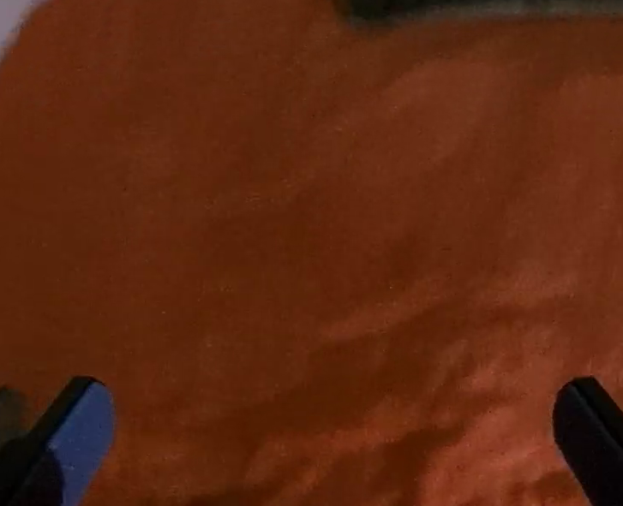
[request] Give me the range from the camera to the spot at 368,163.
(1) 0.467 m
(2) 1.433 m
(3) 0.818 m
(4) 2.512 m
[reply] 1
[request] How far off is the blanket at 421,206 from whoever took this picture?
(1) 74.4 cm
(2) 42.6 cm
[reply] 2
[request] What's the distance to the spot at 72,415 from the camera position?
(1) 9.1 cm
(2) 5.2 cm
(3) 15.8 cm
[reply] 1
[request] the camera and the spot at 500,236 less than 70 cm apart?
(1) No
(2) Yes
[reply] 2
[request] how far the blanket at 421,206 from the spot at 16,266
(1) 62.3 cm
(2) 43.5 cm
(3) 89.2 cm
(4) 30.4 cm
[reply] 2
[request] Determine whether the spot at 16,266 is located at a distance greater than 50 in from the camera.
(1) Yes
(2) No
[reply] 2
